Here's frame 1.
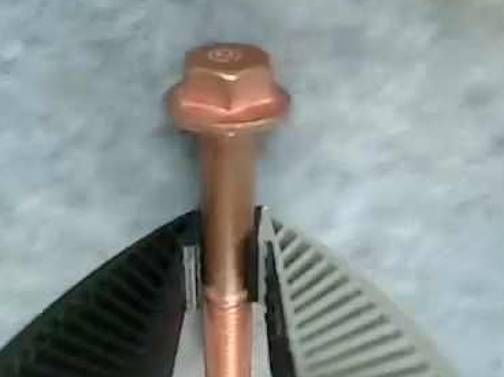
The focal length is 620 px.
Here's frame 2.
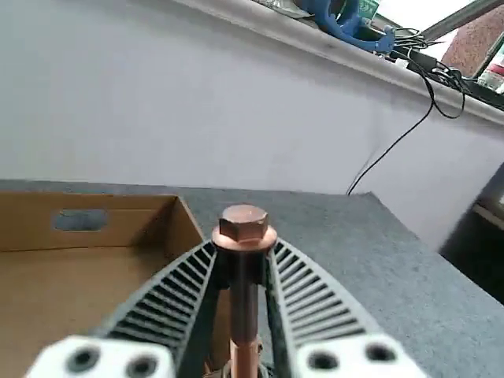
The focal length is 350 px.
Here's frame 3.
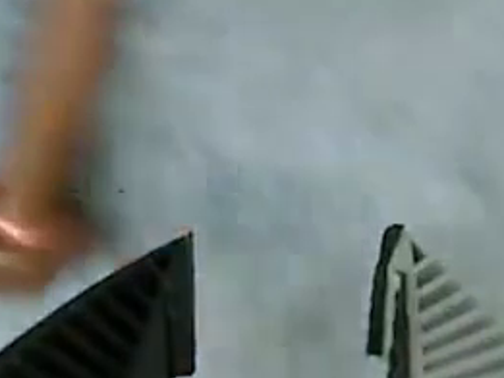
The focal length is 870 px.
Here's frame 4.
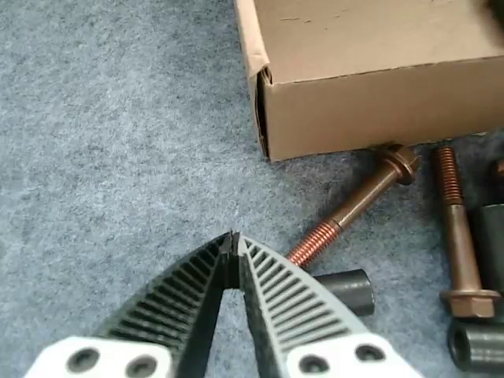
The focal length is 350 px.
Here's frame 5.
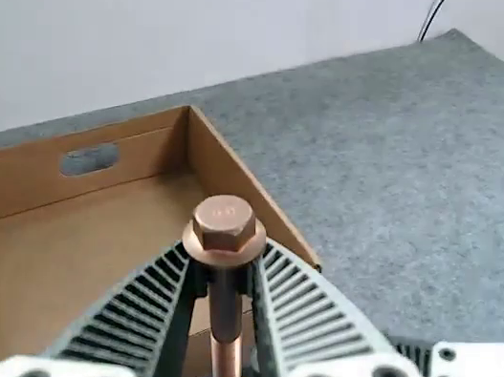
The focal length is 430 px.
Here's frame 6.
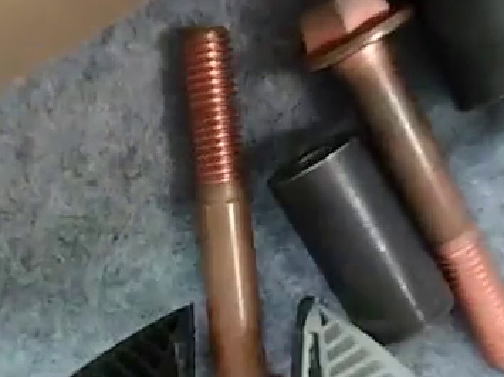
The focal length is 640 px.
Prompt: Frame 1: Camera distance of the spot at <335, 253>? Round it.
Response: approximately 0.12 m

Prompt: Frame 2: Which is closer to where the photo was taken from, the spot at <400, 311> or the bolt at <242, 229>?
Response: the bolt at <242, 229>

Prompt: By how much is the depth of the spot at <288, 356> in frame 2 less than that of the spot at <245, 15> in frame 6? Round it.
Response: 0.04 m

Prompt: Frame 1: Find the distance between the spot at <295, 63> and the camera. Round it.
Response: approximately 0.10 m

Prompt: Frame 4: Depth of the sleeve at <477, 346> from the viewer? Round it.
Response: approximately 0.12 m

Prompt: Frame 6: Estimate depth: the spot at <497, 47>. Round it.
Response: approximately 0.10 m

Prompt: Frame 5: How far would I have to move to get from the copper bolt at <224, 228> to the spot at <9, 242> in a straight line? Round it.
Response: approximately 0.28 m

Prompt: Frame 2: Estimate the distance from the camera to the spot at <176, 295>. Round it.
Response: approximately 0.09 m

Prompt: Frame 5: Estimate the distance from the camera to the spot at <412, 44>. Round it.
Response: approximately 0.67 m

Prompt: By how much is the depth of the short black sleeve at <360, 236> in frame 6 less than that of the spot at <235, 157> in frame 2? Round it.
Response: 0.45 m

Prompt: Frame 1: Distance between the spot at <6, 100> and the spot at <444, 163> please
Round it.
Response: approximately 0.08 m

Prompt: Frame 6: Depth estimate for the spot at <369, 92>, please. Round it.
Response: approximately 0.10 m

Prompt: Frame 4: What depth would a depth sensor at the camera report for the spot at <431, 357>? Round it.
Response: approximately 0.13 m

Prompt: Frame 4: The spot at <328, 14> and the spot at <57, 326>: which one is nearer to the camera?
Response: the spot at <57, 326>

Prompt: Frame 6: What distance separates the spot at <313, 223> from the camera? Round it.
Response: approximately 0.10 m

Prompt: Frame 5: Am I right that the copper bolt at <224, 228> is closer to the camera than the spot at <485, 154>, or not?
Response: yes

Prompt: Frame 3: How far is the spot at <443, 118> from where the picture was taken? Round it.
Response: approximately 0.13 m

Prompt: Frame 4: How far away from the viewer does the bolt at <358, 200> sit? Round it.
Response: approximately 0.15 m

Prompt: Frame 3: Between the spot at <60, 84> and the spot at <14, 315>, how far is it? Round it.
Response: approximately 0.04 m

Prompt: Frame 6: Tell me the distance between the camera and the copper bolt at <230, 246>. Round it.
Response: approximately 0.11 m

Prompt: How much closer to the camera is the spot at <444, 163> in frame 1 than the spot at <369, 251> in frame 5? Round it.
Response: 0.24 m

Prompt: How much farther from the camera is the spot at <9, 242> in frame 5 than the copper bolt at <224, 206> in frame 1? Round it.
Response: 0.21 m

